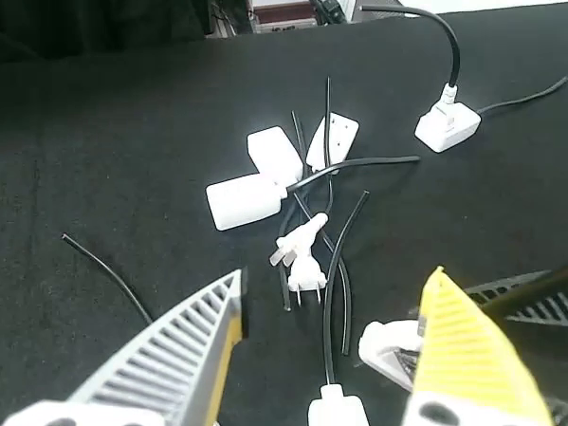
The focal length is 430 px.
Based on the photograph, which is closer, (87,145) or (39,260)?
(39,260)

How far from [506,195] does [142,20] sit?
1.202 feet

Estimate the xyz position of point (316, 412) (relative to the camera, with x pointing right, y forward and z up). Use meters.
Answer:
(0.017, 0.227, -0.103)

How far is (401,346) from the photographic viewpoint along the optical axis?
13.3cm

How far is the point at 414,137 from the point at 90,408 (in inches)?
13.59

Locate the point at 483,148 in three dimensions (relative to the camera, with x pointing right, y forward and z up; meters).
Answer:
(0.166, 0.367, 0.054)

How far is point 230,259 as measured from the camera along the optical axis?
0.961 ft

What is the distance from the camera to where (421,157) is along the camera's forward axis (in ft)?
1.173

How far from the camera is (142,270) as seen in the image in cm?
28.4

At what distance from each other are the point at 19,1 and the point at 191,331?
0.396 metres

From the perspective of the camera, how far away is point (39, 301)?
26.8 centimetres

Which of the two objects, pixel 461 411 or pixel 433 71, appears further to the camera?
pixel 433 71

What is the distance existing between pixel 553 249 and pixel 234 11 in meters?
1.445

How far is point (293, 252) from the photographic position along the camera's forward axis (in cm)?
28.1

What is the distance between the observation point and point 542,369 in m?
0.121

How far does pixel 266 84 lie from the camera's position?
401mm

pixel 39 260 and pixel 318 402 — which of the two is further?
pixel 39 260
